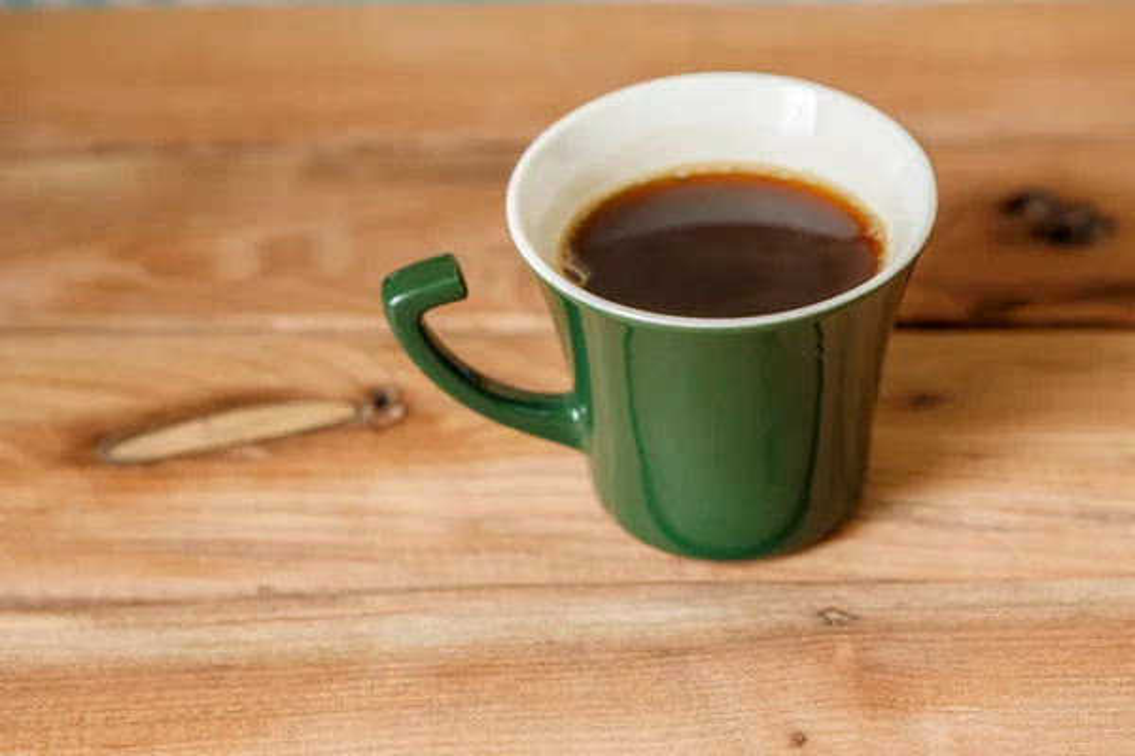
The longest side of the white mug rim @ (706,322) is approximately 0.083 m.
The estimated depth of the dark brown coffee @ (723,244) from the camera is 0.489 m.
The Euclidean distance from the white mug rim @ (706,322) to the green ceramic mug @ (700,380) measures 0.021 m.
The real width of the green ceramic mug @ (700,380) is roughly 0.100 m.
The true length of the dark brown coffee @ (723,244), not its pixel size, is 0.067 m.
